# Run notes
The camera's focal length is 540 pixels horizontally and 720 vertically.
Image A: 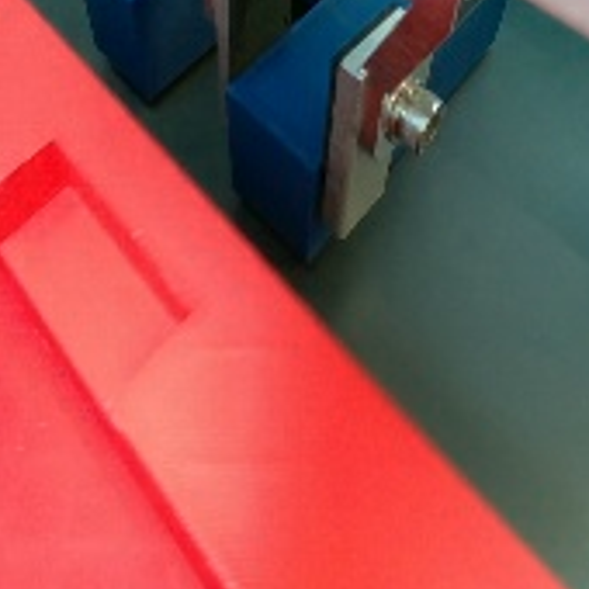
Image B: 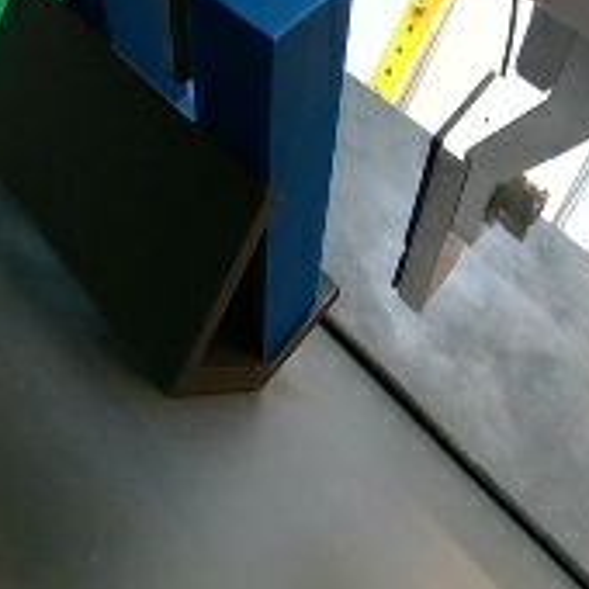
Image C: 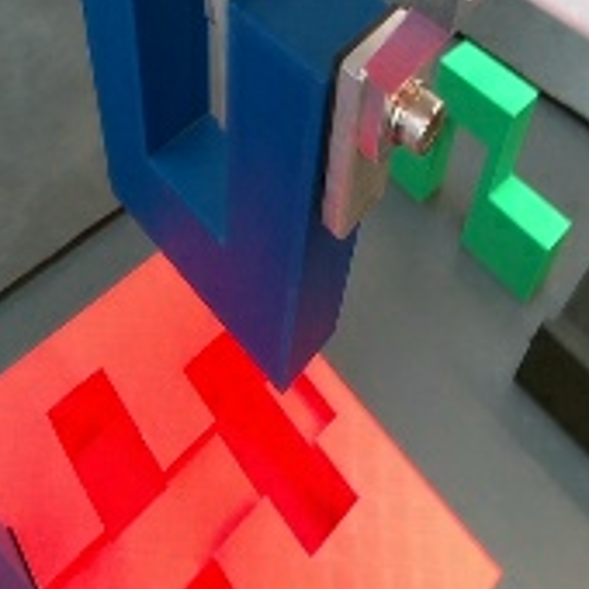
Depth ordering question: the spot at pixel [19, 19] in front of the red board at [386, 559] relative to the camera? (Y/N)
N.

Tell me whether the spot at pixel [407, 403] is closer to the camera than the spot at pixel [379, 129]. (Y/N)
N.

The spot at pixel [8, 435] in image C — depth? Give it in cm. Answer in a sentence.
The spot at pixel [8, 435] in image C is at a depth of 27.9cm.

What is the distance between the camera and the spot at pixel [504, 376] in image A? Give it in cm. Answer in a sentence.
From where the picture was taken, the spot at pixel [504, 376] in image A is about 14.3cm away.

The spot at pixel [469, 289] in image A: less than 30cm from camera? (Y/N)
Y.

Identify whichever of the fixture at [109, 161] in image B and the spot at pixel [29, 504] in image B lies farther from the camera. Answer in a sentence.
Comparing the fixture at [109, 161] in image B with the spot at pixel [29, 504] in image B, the object at greater depth is the fixture at [109, 161] in image B.

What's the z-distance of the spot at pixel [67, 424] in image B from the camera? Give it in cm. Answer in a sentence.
The estimated depth of the spot at pixel [67, 424] in image B from the camera is 10.5cm.

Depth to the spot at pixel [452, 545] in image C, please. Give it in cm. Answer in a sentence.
Seen from the camera, the spot at pixel [452, 545] in image C lies at a depth of 26.8cm.

